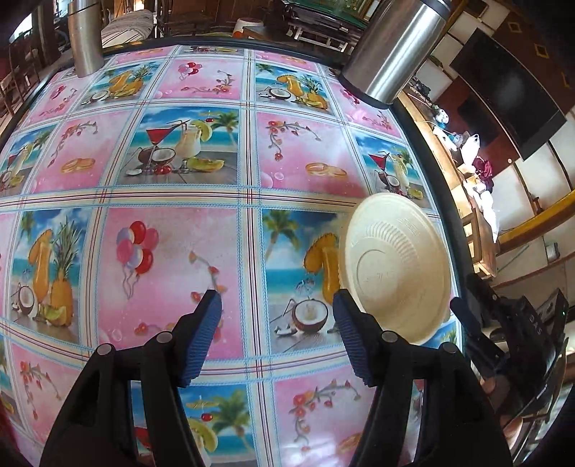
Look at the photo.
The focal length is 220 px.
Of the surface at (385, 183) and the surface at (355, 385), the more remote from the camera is the surface at (385, 183).
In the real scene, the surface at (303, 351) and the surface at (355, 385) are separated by 6.9 cm, point to point.
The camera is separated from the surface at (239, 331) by 15.9 cm.
